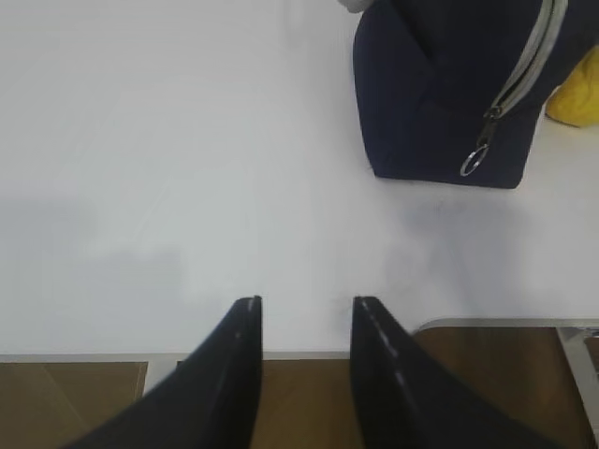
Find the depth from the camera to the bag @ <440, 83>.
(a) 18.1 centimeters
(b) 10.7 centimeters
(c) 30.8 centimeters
(c) 30.8 centimeters
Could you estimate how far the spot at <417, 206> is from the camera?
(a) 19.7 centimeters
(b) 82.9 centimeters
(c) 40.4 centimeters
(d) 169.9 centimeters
(c) 40.4 centimeters
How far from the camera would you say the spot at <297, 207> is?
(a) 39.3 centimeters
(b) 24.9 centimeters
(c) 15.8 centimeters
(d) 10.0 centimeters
(a) 39.3 centimeters
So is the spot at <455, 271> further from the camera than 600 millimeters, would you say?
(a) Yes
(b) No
(b) No
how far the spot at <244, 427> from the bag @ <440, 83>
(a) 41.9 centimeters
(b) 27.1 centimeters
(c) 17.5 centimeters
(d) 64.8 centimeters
(b) 27.1 centimeters
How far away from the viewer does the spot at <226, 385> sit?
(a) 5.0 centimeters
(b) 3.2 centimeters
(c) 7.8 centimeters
(c) 7.8 centimeters
